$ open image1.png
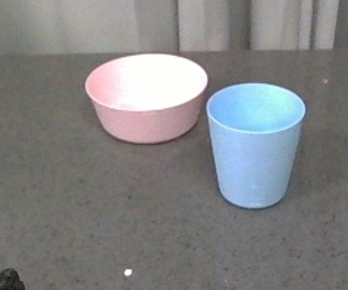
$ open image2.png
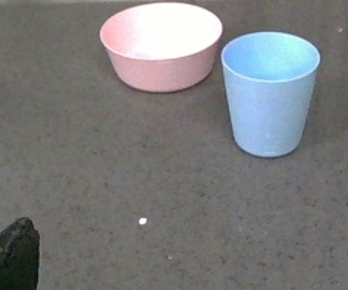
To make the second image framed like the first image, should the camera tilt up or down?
up
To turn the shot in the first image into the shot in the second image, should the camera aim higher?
no
